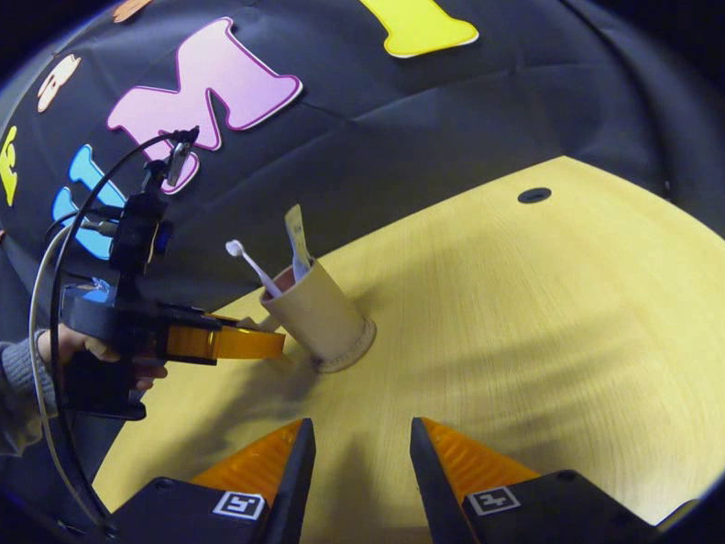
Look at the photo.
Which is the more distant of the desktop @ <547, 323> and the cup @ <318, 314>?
the cup
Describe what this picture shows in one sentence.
A hand-held gripper with orange fingers reaches toward a tan cup holding a toothbrush and another slim item on a light wooden table, with a second gripper's jaws in the foreground and large colourful letters on a black cloth behind.
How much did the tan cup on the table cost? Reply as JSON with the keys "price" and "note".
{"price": null, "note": "The price can't be told from the photo."}
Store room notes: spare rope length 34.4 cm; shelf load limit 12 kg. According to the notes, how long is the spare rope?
The spare rope is 34.4 cm long.
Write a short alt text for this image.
Two orange-fingered grippers near a tan cup with a toothbrush on a wooden table.
